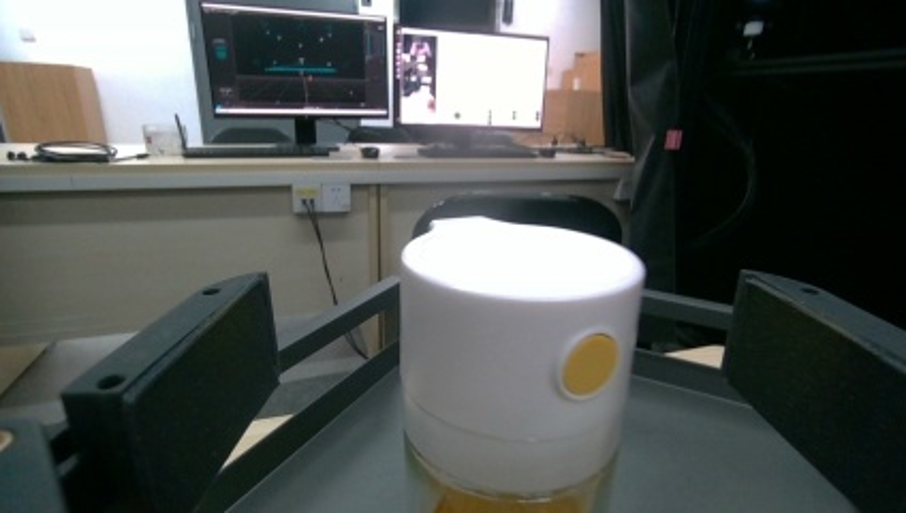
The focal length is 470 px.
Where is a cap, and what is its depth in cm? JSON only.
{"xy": [522, 353], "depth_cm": 10.5}
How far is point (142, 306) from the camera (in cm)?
136.1
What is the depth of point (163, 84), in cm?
312.7
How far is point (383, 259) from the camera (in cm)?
154.5
